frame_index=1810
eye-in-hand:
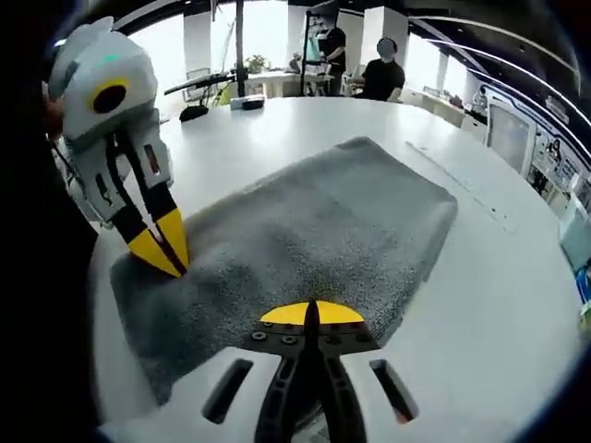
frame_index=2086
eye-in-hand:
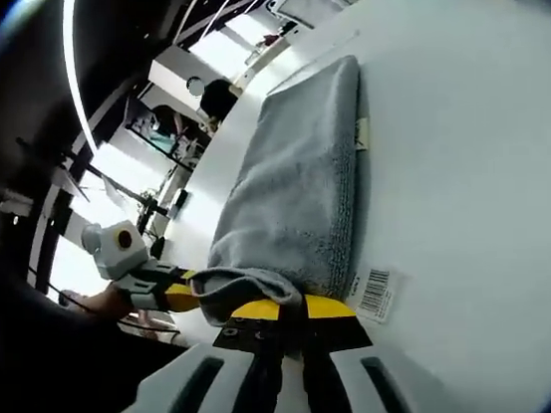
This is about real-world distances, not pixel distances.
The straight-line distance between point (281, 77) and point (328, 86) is 396 millimeters.
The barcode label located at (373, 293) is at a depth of 98 millimeters.
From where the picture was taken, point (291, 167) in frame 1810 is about 223 millimeters away.
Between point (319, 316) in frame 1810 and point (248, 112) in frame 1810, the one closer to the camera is point (319, 316) in frame 1810.
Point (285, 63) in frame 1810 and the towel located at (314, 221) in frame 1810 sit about 4387 millimeters from each other.
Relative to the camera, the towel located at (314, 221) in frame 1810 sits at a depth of 171 millimeters.
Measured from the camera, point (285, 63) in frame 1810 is 3178 millimeters away.
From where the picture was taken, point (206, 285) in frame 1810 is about 123 millimeters away.
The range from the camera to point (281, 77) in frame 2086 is 524 millimeters.
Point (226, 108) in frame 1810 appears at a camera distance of 509 millimeters.
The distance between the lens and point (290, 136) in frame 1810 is 334 millimeters.
